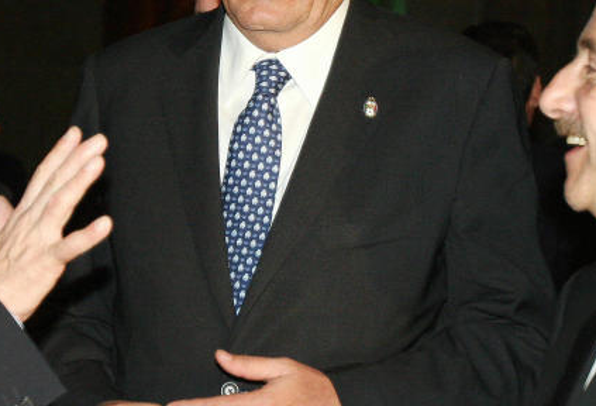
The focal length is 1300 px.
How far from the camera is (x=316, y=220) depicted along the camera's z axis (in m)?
2.20

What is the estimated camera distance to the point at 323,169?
222cm

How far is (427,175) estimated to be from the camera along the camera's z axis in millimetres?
2265

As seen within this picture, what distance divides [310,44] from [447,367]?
63 centimetres

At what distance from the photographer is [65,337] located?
235 centimetres

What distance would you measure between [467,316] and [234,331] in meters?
0.40

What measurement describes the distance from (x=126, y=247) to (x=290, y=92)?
1.33ft

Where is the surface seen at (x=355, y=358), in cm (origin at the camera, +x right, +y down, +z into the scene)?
(10, 26, 219)

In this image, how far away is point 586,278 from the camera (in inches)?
85.0

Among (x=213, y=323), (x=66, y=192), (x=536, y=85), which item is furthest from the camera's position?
(x=536, y=85)

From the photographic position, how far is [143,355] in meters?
2.25

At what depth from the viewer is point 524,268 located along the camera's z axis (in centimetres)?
226

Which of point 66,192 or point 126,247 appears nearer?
point 66,192

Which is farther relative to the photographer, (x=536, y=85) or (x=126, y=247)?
(x=536, y=85)

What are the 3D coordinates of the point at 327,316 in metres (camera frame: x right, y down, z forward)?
(0.05, 0.19, 2.18)

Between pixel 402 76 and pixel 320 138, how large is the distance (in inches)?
8.1

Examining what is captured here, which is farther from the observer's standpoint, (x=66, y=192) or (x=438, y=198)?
(x=438, y=198)

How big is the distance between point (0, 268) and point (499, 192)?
0.97 meters

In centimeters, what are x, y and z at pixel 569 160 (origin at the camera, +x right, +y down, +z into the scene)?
(42, -7, 203)

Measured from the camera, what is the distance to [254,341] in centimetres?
215

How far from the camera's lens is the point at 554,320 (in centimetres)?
220

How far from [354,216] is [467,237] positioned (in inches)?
8.2

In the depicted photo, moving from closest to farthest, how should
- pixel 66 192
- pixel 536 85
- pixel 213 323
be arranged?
pixel 66 192
pixel 213 323
pixel 536 85
